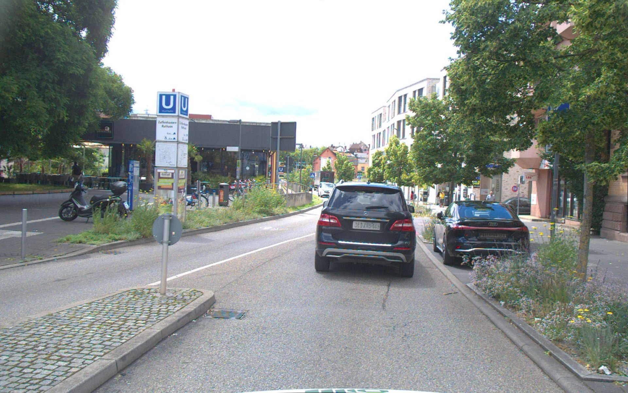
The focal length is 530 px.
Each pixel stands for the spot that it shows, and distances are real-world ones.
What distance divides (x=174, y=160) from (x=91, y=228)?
142 inches

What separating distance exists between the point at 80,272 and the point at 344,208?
481 cm

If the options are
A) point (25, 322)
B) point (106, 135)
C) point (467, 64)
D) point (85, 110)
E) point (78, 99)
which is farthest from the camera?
point (106, 135)

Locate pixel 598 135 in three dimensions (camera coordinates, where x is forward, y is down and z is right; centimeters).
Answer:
(690, -73, 365)

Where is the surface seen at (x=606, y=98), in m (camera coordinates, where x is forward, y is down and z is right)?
(6.03, -1.03, 3.29)

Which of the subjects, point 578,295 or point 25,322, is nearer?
point 25,322

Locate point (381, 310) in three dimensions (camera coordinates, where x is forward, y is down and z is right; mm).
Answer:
(6968, 1471, 827)

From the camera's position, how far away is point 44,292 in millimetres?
7553

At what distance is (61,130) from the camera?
2323 cm

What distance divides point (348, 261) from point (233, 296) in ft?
8.57

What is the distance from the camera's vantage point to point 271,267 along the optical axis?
10415mm

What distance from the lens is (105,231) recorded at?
13519 mm

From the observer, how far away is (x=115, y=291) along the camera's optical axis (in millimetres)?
7719

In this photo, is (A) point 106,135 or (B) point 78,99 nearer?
(B) point 78,99

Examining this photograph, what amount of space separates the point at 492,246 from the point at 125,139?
2826 cm

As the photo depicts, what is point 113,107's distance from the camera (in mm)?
28847

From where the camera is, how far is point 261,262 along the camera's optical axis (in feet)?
36.1

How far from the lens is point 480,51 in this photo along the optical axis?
7124 mm

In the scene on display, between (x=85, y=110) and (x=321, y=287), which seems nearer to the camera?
(x=321, y=287)

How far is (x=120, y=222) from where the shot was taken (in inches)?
573

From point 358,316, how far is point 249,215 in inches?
606

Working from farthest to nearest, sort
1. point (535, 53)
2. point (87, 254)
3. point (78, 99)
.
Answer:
point (78, 99) > point (87, 254) > point (535, 53)

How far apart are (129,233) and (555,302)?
1049 centimetres
